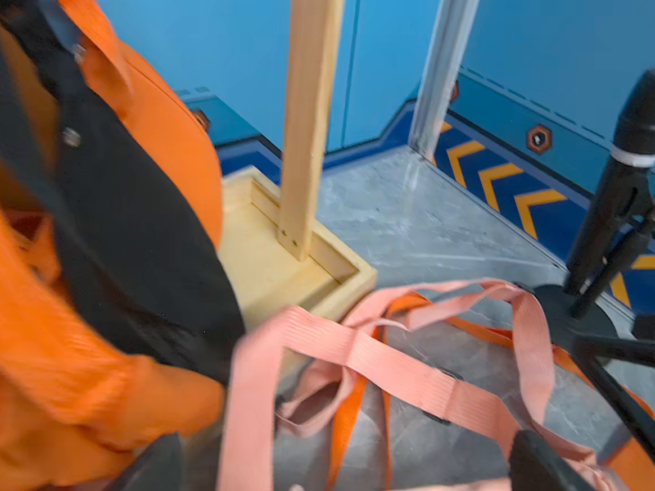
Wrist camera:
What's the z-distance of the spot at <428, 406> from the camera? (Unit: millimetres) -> 356 mm
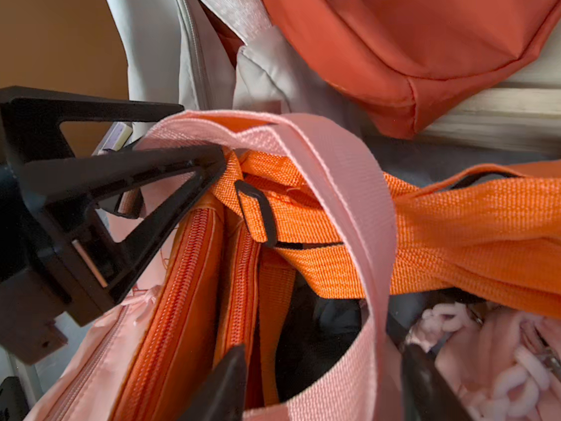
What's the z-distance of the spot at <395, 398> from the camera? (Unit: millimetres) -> 180 mm
